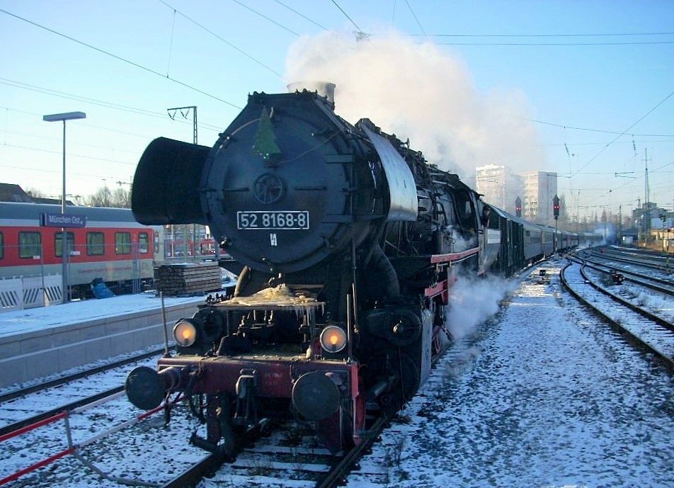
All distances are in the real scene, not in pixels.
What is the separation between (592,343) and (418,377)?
18.6 ft

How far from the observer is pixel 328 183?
17.1ft

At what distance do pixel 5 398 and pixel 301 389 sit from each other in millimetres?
4741

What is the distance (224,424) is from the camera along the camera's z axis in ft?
15.7

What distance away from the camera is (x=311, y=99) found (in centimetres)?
547

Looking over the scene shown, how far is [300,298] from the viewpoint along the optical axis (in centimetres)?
512

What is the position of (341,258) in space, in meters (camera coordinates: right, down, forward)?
(0.04, 0.14, 5.45)

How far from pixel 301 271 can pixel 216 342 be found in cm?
105

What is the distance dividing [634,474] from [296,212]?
354 centimetres

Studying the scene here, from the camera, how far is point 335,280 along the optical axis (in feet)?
17.9

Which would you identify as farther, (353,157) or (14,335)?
(14,335)

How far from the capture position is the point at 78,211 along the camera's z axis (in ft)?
66.3

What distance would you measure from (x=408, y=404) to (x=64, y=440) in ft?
11.7

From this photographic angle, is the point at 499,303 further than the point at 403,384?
Yes

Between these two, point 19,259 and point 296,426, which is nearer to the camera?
point 296,426

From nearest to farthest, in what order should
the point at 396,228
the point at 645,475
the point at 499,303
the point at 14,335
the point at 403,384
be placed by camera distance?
1. the point at 645,475
2. the point at 403,384
3. the point at 396,228
4. the point at 14,335
5. the point at 499,303

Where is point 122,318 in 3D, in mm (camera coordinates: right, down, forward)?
(-3909, 1357, 10297)

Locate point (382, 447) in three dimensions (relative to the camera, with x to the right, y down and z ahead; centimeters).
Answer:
(41, 183, 507)

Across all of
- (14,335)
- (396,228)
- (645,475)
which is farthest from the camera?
(14,335)

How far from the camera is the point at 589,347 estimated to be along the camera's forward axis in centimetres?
942

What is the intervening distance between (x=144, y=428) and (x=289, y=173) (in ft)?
9.74

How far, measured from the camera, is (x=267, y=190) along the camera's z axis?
5367 mm

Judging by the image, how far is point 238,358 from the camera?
4816mm
